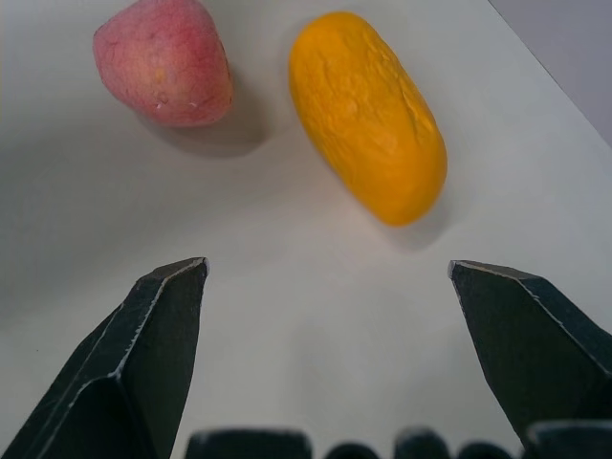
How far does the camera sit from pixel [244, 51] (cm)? It's roughly 21.2 cm from the lens.
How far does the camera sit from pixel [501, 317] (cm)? It's roughly 7.9 cm from the lens.
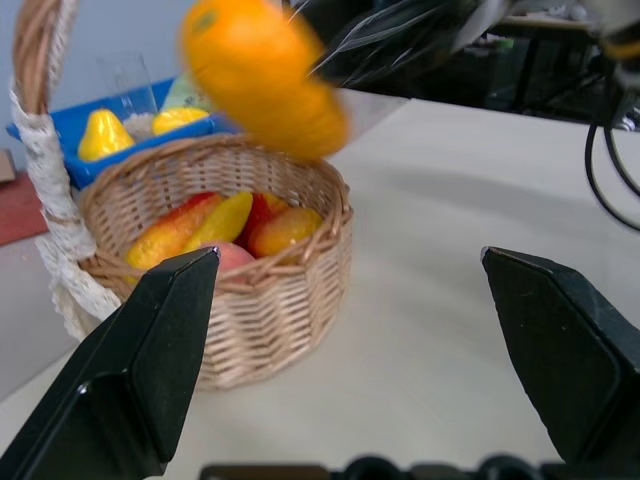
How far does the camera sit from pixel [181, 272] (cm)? It's roughly 8.0 cm from the lens.
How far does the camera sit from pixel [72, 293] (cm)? It's roughly 21.1 cm from the lens.
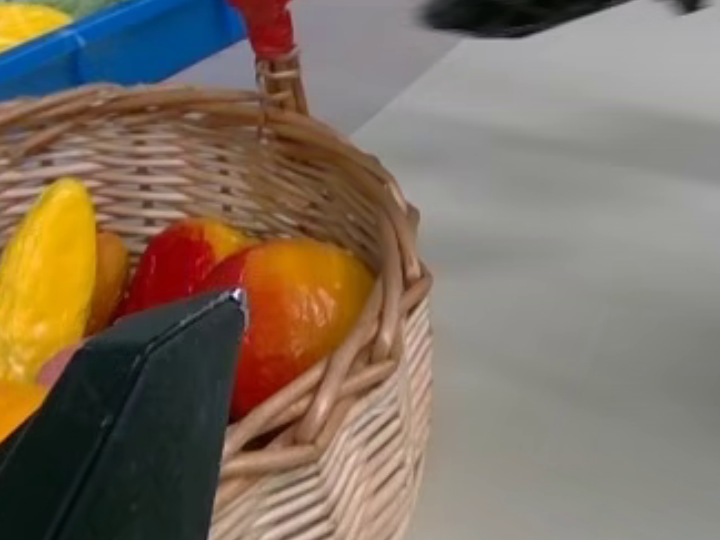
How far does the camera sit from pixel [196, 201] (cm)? It's roughly 35.1 cm from the lens.
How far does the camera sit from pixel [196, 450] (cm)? It's roughly 8.7 cm from the lens.
